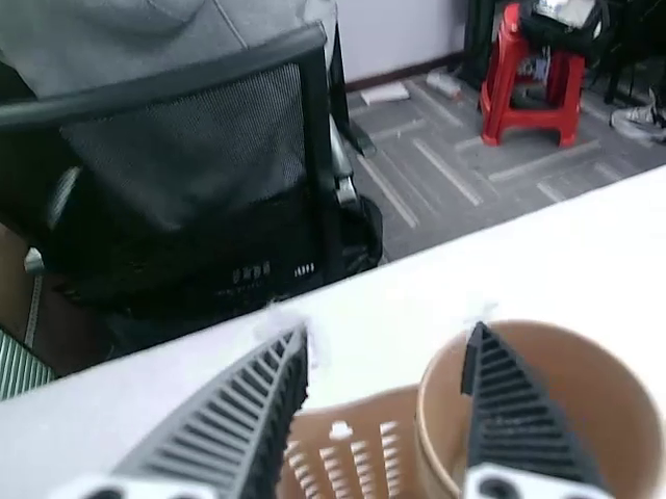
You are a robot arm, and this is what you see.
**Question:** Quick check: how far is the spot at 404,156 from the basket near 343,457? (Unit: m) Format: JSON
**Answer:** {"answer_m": 1.553}

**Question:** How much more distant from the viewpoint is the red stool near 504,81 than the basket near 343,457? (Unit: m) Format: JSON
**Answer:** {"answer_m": 1.343}

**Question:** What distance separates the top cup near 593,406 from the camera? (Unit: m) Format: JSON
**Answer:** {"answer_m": 0.176}

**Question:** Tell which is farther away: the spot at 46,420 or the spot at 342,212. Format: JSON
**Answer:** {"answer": "spot at 342,212"}

